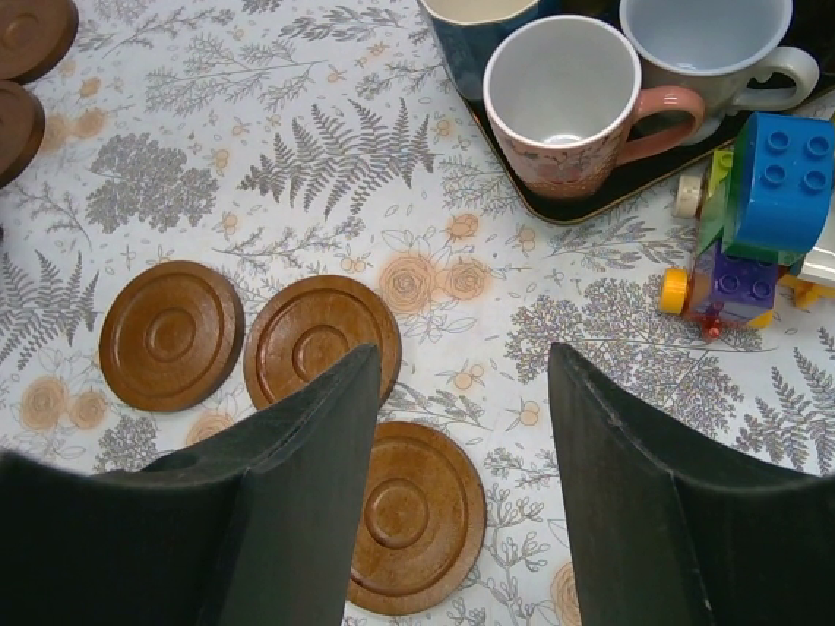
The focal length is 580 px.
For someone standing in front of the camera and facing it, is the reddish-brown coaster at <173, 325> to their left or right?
Right.
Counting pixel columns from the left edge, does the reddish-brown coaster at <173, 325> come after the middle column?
No.
